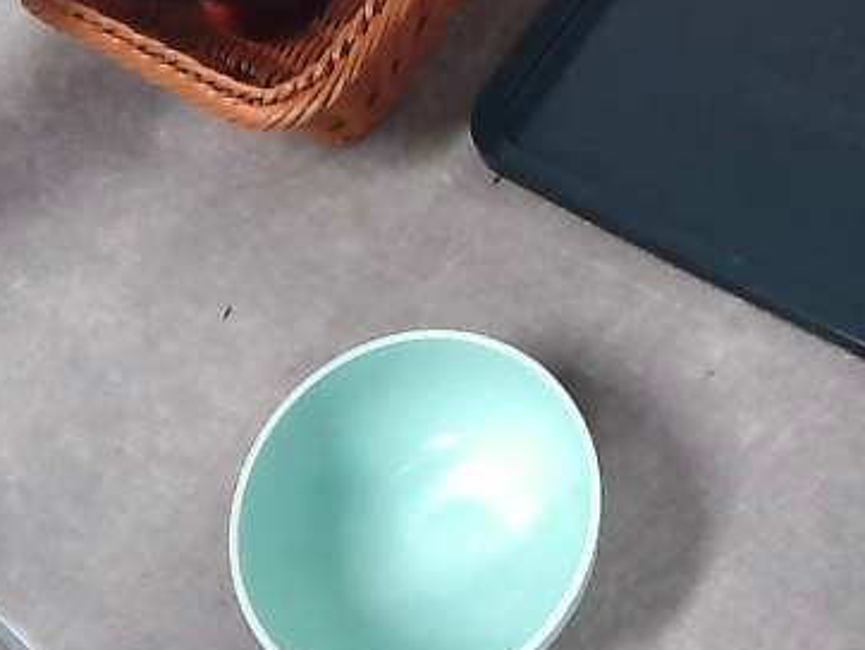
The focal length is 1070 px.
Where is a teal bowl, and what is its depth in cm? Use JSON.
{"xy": [414, 512], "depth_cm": 37.8}
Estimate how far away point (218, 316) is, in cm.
44.6
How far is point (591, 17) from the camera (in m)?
0.427
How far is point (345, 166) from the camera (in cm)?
44.8
